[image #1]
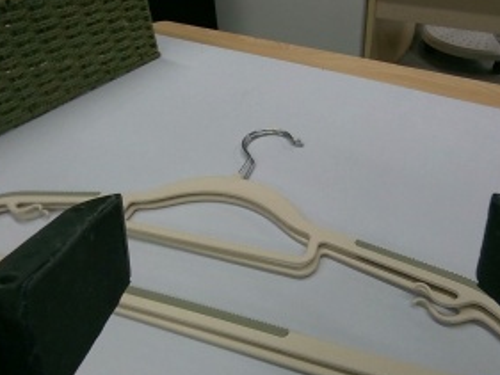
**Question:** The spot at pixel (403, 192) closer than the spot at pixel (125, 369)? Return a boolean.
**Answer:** False

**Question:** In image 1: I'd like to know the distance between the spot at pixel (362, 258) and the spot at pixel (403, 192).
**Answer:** Approximately 0.074 meters.

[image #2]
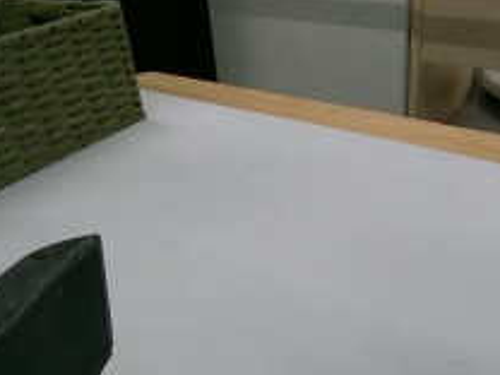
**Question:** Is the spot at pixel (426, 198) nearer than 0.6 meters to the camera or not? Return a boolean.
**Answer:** True

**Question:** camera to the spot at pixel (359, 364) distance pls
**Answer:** Approximately 0.267 meters.

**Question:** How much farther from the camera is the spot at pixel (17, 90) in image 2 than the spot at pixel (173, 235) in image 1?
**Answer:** 0.204 meters.

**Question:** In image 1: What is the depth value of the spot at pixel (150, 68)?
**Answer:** Approximately 0.512 meters.

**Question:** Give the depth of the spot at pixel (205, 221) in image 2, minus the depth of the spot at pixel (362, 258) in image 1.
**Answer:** 0.156 meters.

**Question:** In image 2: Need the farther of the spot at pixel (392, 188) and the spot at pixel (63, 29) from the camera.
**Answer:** The spot at pixel (63, 29).

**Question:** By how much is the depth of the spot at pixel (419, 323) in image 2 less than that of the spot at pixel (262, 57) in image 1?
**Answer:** 0.220 meters.

